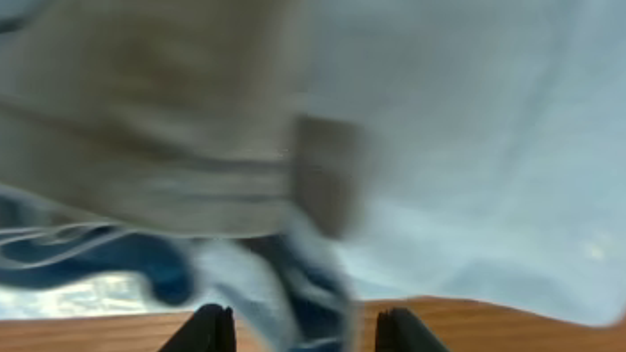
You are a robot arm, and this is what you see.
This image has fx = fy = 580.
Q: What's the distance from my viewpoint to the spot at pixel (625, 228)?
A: 23.3 centimeters
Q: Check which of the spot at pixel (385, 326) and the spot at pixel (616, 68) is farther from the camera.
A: The spot at pixel (616, 68)
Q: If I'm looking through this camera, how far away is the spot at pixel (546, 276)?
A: 24.9 centimeters
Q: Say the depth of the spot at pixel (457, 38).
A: 16.9 centimeters
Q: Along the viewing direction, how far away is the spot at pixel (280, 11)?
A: 15.4 centimeters
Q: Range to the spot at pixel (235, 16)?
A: 15.0 centimeters
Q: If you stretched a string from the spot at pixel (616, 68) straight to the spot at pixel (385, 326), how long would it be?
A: 13.8 centimeters
